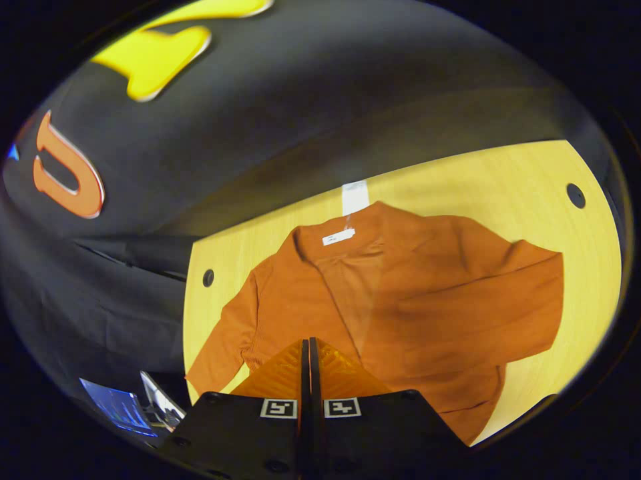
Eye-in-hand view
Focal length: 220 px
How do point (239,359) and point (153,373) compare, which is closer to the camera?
Point (239,359)
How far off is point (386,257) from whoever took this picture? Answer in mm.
~318 millimetres
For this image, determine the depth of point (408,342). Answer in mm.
~241 millimetres
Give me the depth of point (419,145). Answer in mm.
~292 millimetres
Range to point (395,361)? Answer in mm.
~240 millimetres
